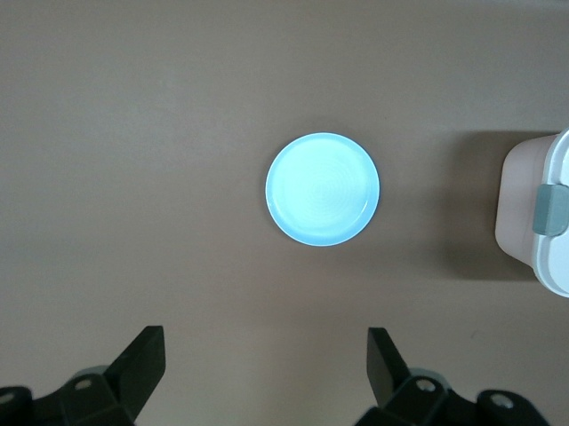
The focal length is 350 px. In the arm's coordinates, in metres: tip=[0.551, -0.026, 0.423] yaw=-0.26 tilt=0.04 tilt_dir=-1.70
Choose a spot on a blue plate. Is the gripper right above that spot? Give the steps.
Blue plate: at (323, 179)
Where the gripper would land: (280, 223)
Offset right in the image ~ 0.073 m
Offset up in the image ~ 0.070 m
Image right, in the arm's axes = (cos(yaw), sin(yaw)) = (cos(-0.26), sin(-0.26)) = (0.966, -0.257)
Image up, in the arm's axes = (-sin(yaw), cos(yaw)) = (0.257, 0.966)
Move = offset right * image right + offset up * image up = 0.073 * (0.966, -0.257) + 0.070 * (0.257, 0.966) = (0.089, 0.049) m
Target = tip + move = (0.551, -0.026) + (0.089, 0.049) = (0.640, 0.023) m
Distance to move = sqrt(0.089**2 + 0.049**2) = 0.102 m
Lined up (within 0.02 m)? 0.102 >= 0.02, so no
